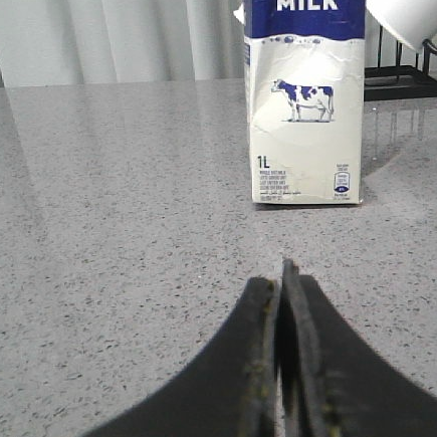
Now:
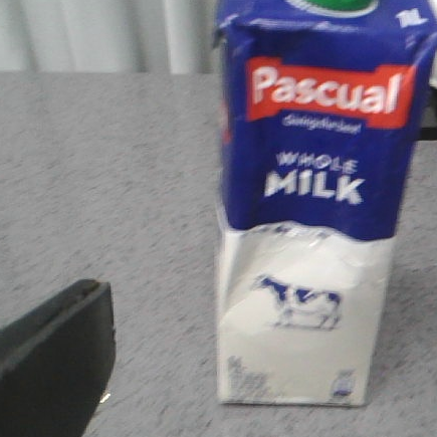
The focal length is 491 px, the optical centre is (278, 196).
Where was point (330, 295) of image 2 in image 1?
[324, 90]
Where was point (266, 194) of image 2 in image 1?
[277, 9]
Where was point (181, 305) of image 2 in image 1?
[218, 177]
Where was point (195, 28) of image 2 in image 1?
[214, 42]
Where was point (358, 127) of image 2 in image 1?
out of view
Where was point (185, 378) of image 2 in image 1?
[225, 203]
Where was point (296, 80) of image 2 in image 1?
out of view
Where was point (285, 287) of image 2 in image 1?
[294, 86]
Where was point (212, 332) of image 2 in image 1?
[243, 185]
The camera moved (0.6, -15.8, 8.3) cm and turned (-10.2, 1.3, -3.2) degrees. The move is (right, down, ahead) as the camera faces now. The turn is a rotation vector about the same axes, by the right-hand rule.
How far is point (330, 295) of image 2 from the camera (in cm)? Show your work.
Same point in image 1: (324, 90)
Lens distortion: small
Without the rotation = (324, 90) rotated by (10.2, -1.3, 3.2) degrees = (324, -3)
Disparity in y = -3 − 295 = -298 px
Pixels from centre = -3 − 196 = -199 px
Depth = (focal length × move down − pixels from centre × move ahead) ÷ disparity = (491 × (-15.8) − (-199) × 8.3) ÷ (-298) = (-7757.8 − (-1651.7)) ÷ (-298) = -6106.1 ÷ (-298) = 20.5 cm
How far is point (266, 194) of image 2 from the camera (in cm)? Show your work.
Same point in image 1: (277, 9)
Lens distortion: small
Without the rotation = (277, 9) rotated by (10.2, -1.3, 3.2) degrees = (279, -100)
Disparity in y = -100 − 194 = -294 px
Pixels from centre = -100 − 196 = -296 px
Depth = (focal length × move down − pixels from centre × move ahead) ÷ disparity = (491 × (-15.8) − (-296) × 8.3) ÷ (-294) = (-7757.8 − (-2456.8)) ÷ (-294) = -5301 ÷ (-294) = 18.0 cm
